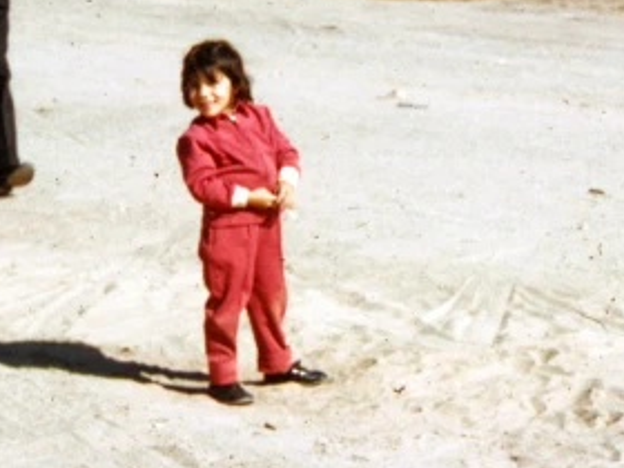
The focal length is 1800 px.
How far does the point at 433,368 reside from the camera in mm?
6380

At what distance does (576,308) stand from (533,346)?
548 millimetres

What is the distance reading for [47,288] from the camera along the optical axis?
7570mm

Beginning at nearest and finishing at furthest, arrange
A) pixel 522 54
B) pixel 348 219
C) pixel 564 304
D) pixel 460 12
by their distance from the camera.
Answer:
pixel 564 304, pixel 348 219, pixel 522 54, pixel 460 12

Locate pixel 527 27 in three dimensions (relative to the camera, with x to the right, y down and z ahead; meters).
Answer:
(1.84, -1.76, 15.29)

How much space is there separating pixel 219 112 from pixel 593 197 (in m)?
3.62

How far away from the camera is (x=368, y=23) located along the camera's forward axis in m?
15.4

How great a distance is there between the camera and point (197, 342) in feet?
22.5

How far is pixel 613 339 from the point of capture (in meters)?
6.66

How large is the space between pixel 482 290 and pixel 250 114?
181cm

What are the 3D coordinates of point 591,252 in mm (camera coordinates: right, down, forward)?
(1233, 86, 7921)

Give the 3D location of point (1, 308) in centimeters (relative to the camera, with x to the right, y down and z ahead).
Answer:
(-123, 29, 732)

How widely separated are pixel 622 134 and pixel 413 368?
15.0 feet

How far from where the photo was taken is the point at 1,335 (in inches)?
274

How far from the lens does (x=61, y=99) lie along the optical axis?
1196 centimetres

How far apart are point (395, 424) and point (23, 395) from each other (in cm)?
129

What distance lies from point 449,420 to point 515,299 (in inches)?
56.4

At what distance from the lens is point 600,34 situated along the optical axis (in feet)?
48.5

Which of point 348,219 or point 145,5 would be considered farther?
point 145,5

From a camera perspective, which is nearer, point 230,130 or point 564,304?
point 230,130

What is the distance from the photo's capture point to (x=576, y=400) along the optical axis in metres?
6.03

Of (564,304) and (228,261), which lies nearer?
(228,261)

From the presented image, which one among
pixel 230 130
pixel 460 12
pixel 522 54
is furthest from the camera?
pixel 460 12
